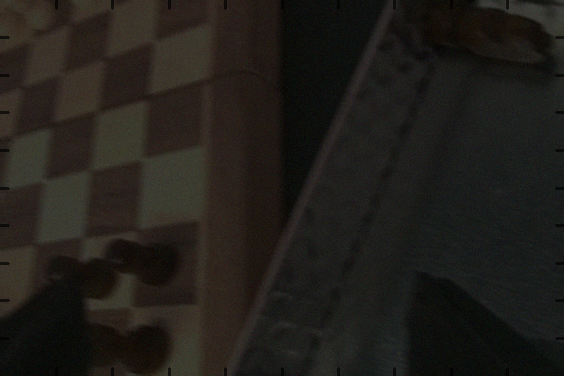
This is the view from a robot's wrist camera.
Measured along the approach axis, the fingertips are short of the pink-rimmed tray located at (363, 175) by 106 millimetres.
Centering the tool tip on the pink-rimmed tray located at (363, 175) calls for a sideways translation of 40 millimetres to the right.
